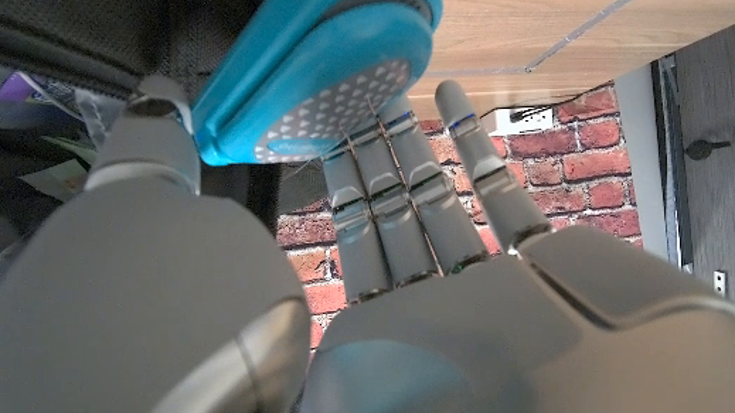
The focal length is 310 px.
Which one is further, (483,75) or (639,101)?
(639,101)

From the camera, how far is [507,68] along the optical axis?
0.47 metres

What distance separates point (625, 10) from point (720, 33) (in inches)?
65.17

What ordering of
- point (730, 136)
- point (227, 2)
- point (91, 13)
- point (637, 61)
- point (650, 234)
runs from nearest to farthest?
point (91, 13) < point (227, 2) < point (637, 61) < point (730, 136) < point (650, 234)

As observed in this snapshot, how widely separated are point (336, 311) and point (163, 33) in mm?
629

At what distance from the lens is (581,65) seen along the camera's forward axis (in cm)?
48.3

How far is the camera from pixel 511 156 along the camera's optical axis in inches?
29.85

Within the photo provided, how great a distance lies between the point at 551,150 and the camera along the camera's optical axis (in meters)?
0.76

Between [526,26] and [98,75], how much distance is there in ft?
1.29

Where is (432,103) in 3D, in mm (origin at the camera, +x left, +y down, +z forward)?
(-129, -186, 613)

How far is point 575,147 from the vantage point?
75.9 cm

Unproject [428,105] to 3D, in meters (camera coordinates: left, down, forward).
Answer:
(-0.122, -0.185, 0.621)

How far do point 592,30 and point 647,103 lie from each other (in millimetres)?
1756

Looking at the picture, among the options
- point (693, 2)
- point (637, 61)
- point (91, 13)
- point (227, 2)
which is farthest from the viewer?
point (637, 61)

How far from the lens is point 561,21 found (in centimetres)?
35.0

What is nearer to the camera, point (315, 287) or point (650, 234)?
point (315, 287)

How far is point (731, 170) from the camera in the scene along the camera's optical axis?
131.7 centimetres

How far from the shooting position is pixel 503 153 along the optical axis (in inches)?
29.80

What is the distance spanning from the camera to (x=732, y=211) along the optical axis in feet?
4.35

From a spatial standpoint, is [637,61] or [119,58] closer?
[119,58]

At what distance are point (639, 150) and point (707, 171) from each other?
0.890 ft

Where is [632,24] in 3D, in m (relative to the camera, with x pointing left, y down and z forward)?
(-0.321, -0.203, 0.369)

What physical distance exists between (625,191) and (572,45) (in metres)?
0.51
